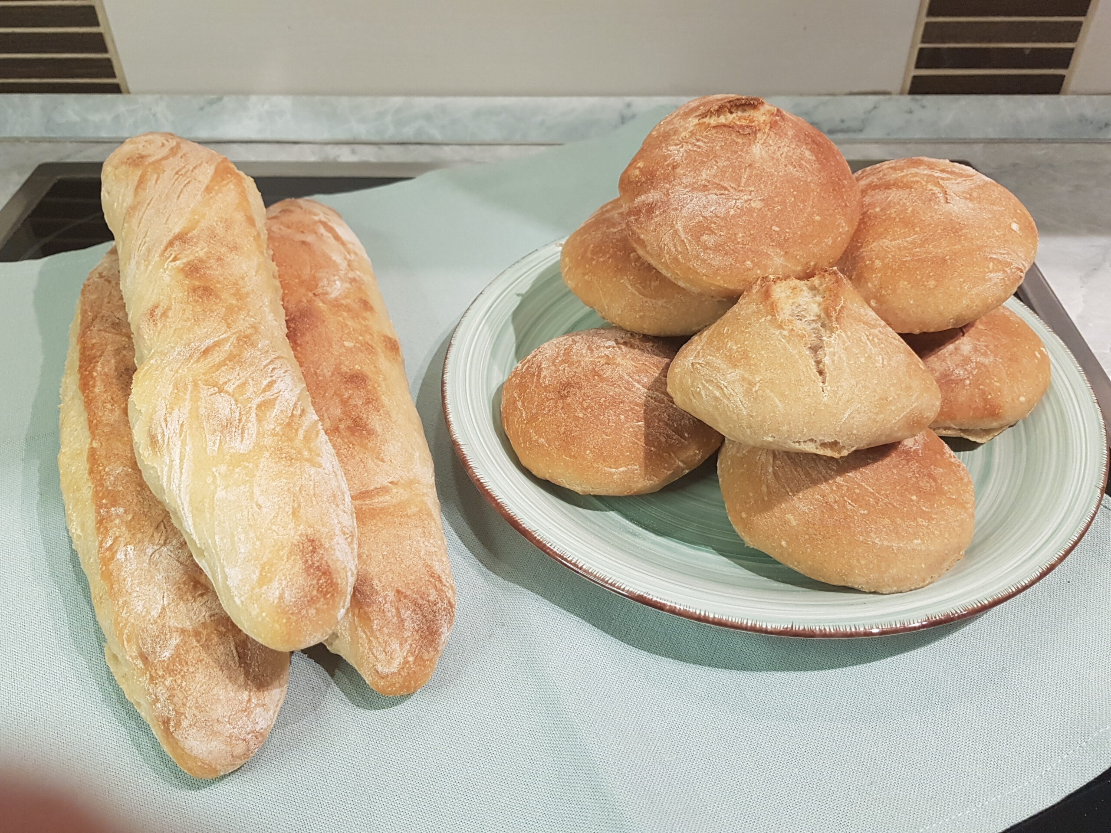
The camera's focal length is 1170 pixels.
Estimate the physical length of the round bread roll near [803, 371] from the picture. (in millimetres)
102
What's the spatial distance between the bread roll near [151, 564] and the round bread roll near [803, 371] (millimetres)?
273
